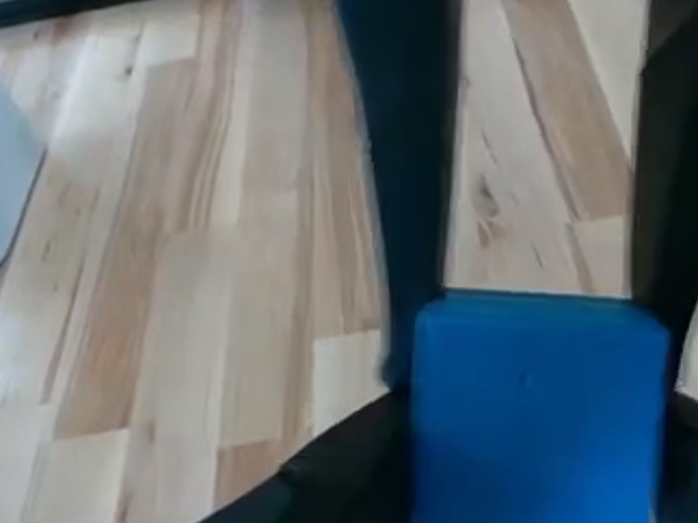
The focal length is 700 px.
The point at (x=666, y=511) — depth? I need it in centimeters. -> about 9 cm
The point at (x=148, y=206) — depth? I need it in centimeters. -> about 45 cm
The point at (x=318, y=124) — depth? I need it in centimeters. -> about 46 cm
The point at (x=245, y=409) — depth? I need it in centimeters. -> about 34 cm
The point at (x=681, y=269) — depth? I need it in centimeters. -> about 9 cm
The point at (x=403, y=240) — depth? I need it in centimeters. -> about 10 cm
